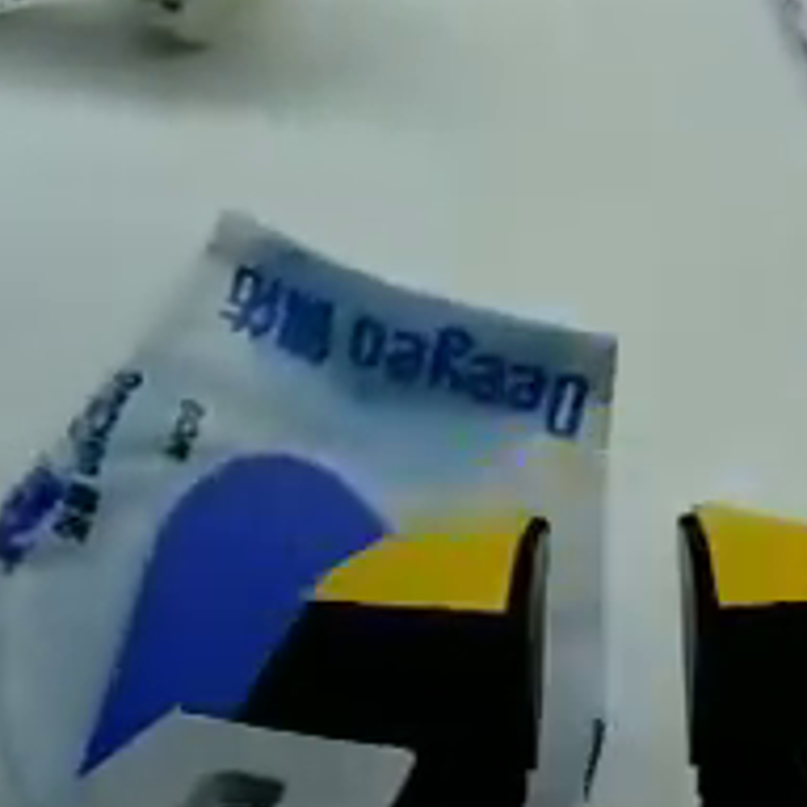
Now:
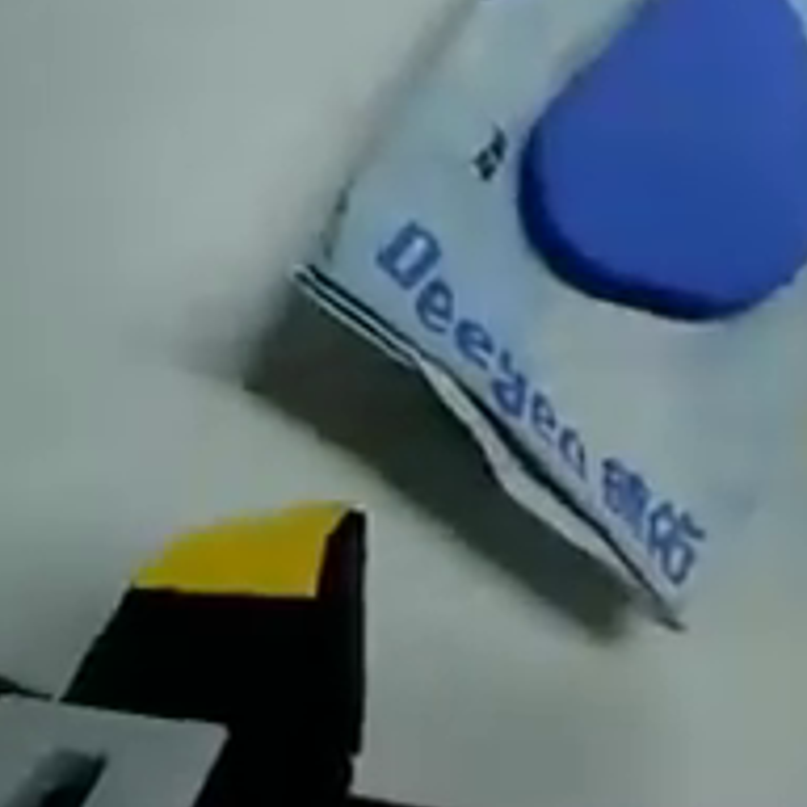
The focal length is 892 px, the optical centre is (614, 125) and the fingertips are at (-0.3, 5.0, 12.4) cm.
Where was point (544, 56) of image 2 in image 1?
[56, 705]
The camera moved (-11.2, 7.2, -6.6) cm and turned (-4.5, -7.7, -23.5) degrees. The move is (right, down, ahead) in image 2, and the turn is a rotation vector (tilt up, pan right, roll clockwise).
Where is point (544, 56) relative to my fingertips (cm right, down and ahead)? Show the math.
Same point in image 1: (56, 705)
Lens distortion: too large to triangulate
Depth ≈ 20.9 cm
Right of the camera = (x - centre x) × depth / focal length = (544 - 614) × 20.9 / 892 = -1.6 cm
Down from the camera = (y - centre y) × depth / focal length = (56 - 125) × 20.9 / 892 = -1.6 cm
Offset = (right, down, depth) - fingertips = (-1.6, -1.6, 20.9) - (-0.3, 5.0, 12.4) = (-1.3, -6.6, 8.5) cm
If I closed now, would that point be between the fingertips? no
